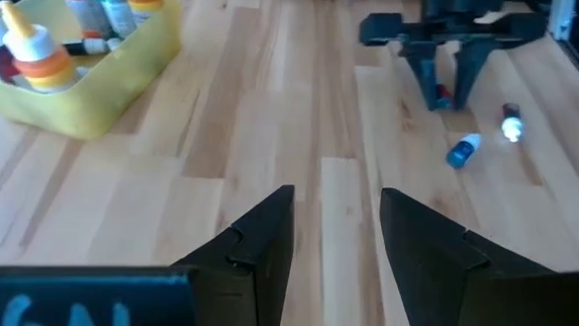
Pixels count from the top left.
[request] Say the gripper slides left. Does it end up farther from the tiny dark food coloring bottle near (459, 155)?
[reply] yes
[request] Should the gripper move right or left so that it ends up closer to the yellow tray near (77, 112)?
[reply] left
